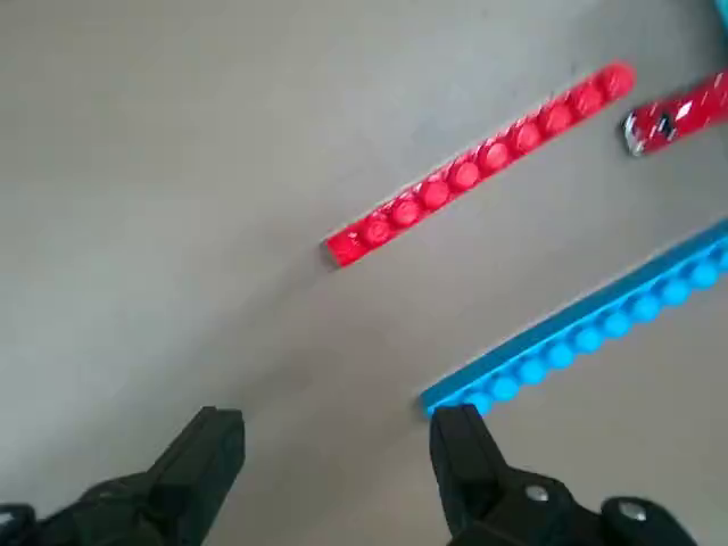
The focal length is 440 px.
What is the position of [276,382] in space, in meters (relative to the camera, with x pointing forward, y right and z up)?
(0.477, -0.098, -0.114)

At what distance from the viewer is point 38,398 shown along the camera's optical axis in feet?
1.54

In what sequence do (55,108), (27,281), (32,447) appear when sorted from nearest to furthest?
(55,108)
(27,281)
(32,447)

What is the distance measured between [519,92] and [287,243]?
0.27m

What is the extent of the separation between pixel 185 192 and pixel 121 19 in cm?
16.4

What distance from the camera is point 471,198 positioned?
0.45m

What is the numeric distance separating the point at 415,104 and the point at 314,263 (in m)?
0.19

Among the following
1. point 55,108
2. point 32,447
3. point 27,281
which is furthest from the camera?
point 32,447

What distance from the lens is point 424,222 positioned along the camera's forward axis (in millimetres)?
450

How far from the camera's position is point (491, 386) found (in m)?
0.43

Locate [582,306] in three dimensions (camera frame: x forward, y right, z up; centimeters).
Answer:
(46.4, 22.8, -3.1)

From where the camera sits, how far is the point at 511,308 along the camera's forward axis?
1.550 ft

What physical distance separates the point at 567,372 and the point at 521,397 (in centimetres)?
5.8

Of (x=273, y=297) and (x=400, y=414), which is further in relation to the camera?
(x=400, y=414)

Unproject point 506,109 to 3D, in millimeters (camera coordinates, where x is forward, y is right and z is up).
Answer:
(432, 137, 166)

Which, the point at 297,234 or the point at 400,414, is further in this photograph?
the point at 400,414

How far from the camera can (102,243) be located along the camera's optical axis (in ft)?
1.44

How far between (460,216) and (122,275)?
351 millimetres

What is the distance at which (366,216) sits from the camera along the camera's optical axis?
446 mm

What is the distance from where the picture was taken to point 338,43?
413mm

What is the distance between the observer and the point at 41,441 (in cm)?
47.8

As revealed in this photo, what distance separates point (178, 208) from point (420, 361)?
29.7cm
